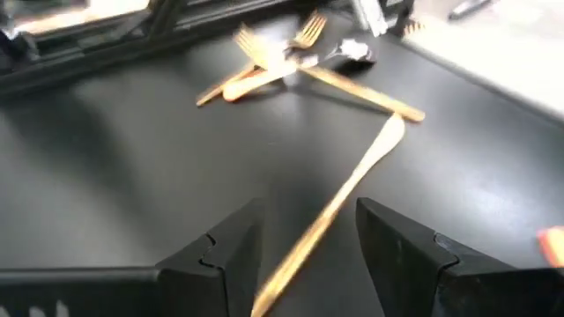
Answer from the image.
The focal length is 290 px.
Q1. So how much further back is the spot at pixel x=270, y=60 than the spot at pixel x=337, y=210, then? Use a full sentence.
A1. From the camera, the spot at pixel x=270, y=60 is more distant than the spot at pixel x=337, y=210 by 110 mm.

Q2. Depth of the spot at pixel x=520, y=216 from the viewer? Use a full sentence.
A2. The estimated depth of the spot at pixel x=520, y=216 from the camera is 183 mm.

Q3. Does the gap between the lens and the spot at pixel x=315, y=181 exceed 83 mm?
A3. yes

